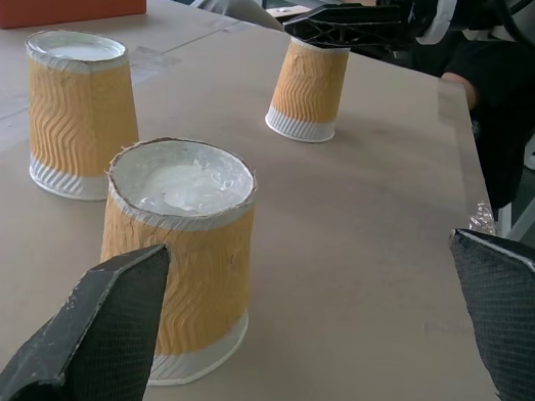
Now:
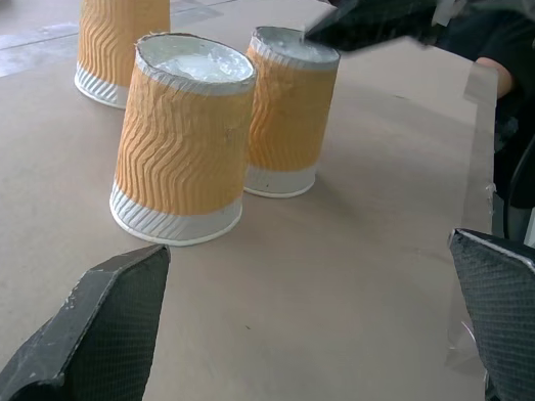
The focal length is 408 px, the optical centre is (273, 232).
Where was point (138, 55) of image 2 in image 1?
[113, 189]
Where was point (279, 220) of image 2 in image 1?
[291, 321]
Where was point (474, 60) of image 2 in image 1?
[439, 76]
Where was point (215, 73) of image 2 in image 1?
[209, 193]
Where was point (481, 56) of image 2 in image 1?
[445, 72]
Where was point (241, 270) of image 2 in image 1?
out of view
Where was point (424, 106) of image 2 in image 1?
[406, 139]
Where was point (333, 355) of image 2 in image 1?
out of view
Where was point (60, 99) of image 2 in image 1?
[16, 202]
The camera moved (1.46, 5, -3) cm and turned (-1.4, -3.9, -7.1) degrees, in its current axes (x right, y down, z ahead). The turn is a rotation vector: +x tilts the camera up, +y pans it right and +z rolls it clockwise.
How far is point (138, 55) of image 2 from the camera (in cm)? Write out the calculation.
Match in image 1: (113, 189)
Lens distortion: small
Corrected for the turn = (113, 189) rotated by (1.4, 3.9, 7.1) degrees = (151, 163)
Shift in y = 163 − 55 = 108 px
Pixels from centre = 163 − 232 = -69 px
Depth = (focal length × move down − pixels from centre × move ahead) / shift = (408 × 5 − (-69) × (-3)) / 108 = (2040 − 207) / 108 = 1833 / 108 = 17.0 cm
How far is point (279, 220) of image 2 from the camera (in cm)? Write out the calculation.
Match in image 1: (291, 321)
Lens distortion: small
Corrected for the turn = (291, 321) rotated by (1.4, 3.9, 7.1) degrees = (308, 314)
Shift in y = 314 − 220 = 94 px
Pixels from centre = 314 − 232 = 82 px
Depth = (focal length × move down − pixels from centre × move ahead) / shift = (408 × 5 − 82 × (-3)) / 94 = (2040 − (-246)) / 94 = 2286 / 94 = 24.3 cm
